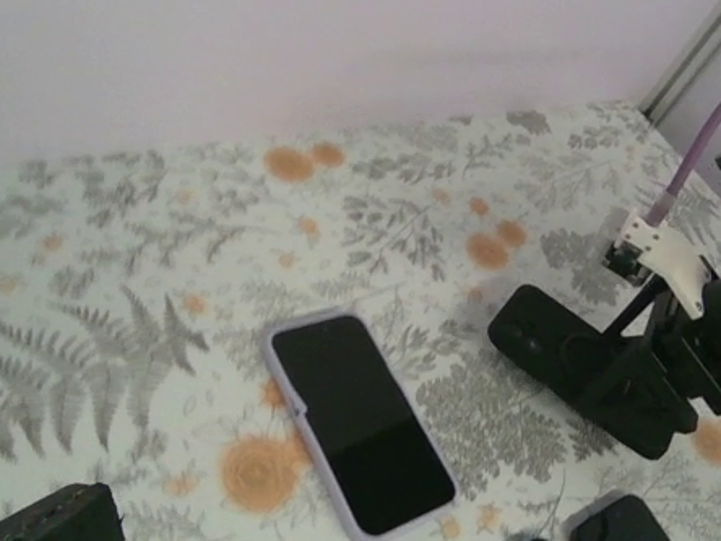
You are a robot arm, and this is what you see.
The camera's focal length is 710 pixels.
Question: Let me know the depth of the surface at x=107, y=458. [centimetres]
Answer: 39.5 cm.

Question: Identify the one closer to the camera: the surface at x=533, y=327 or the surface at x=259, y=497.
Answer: The surface at x=259, y=497.

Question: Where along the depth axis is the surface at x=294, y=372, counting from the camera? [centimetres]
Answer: 44.9 cm.

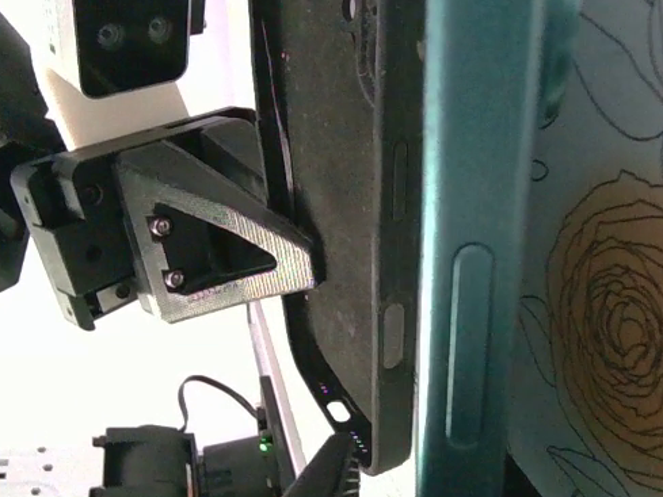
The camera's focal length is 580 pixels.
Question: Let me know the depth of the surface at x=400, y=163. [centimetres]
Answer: 12.2 cm.

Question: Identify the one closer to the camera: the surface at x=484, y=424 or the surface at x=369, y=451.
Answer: The surface at x=484, y=424.

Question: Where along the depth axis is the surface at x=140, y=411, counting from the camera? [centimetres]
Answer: 82.5 cm.

